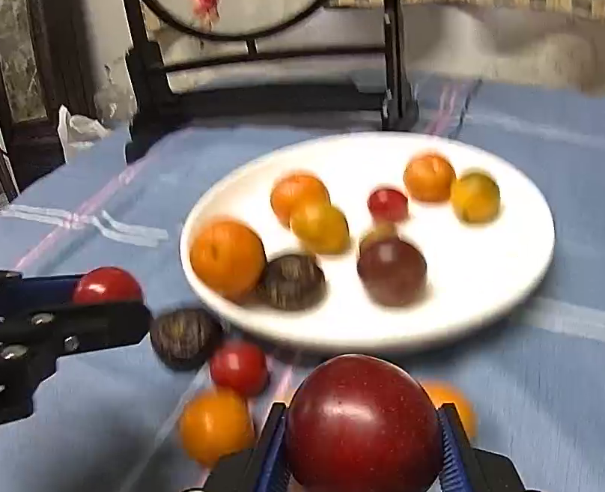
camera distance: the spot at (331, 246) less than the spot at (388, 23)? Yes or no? yes
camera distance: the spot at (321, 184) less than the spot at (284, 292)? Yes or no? no
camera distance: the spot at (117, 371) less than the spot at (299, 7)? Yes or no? yes
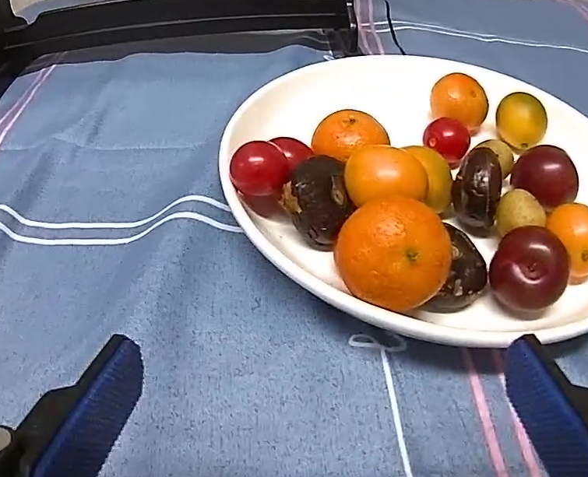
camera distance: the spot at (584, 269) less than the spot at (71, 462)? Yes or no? no
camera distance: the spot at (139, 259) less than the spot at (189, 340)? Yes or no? no
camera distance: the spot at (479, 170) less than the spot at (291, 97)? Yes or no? yes
